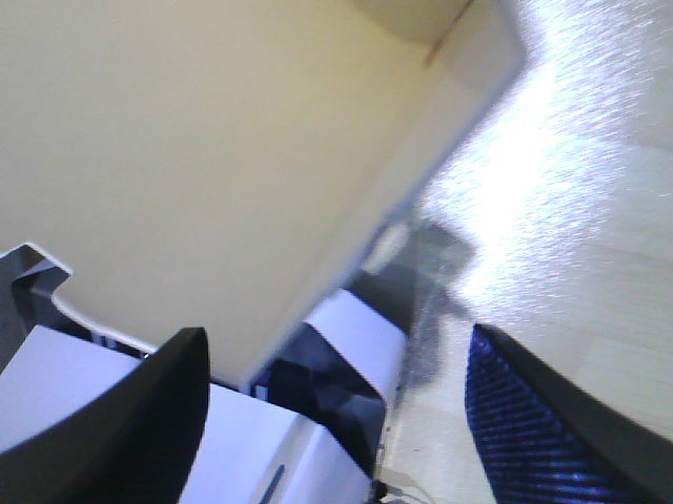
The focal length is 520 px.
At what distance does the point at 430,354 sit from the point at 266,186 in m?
0.54

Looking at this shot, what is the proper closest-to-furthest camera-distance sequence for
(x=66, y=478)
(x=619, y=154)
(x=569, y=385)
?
(x=66, y=478) < (x=569, y=385) < (x=619, y=154)

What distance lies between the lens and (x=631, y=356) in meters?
0.72

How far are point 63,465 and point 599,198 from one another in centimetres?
70.2

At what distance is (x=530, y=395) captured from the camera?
0.09 meters

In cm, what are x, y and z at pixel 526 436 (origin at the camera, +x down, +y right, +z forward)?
(3.4, 3.2, 8.9)

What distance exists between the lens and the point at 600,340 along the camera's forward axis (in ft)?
2.35

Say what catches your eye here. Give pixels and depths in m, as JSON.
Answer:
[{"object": "bin wall", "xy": [210, 158], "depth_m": 0.368}]

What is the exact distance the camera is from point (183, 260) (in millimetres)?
283

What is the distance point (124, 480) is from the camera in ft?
0.24

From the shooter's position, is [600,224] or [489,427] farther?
[600,224]

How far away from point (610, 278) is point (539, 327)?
0.11 meters

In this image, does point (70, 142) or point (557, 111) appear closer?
point (70, 142)

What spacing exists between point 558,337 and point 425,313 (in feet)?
0.61

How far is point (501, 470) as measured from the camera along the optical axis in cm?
10.1

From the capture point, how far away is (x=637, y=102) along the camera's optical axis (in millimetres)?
625

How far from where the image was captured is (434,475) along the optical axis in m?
0.90

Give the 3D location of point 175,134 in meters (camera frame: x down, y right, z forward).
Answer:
(-0.069, -0.111, 0.356)
